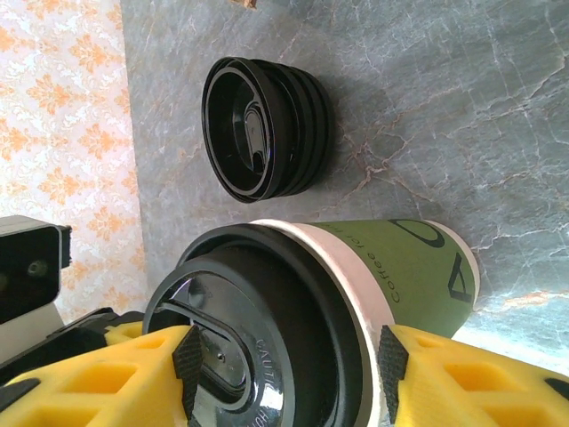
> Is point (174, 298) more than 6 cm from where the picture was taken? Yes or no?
yes
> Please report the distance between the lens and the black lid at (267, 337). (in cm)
10.0 cm from the camera.
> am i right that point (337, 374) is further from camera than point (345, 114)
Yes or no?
no
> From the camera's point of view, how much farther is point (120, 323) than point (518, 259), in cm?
Just about 2.5 cm.
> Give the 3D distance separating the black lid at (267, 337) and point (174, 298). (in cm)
They're about 4.6 cm apart.
